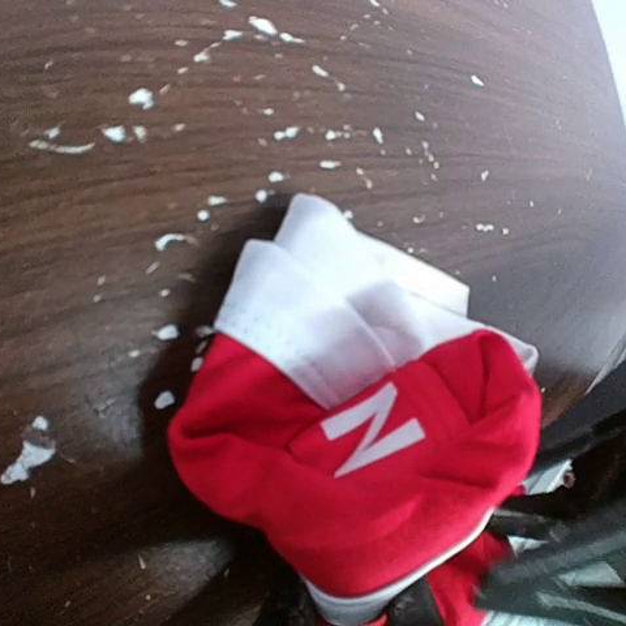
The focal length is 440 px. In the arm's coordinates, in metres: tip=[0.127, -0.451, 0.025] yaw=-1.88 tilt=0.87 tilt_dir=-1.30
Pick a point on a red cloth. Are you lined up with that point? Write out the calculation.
Red cloth: at (254, 455)
Going straight down, the gripper lands at: (306, 527)
Error right in the picture ≈ -0.026 m
Error up in the picture ≈ 0.028 m
Picture right, in the arm's axes = (cos(yaw), sin(yaw)) = (cos(-1.88), sin(-1.88)) = (-0.304, -0.953)
Picture up, in the arm's axes = (-sin(yaw), cos(yaw)) = (0.953, -0.304)
Move = error right * picture right + error up * picture up = -0.026 * (-0.304, -0.953) + 0.028 * (0.953, -0.304) = (0.035, 0.016) m
Goal = tip + move = (0.127, -0.451) + (0.035, 0.016) = (0.162, -0.435) m
Distance to move = sqrt(0.035^2 + 0.016^2) = 0.038 m
Lined up (within 0.02 m)? 0.038 >= 0.02, so no
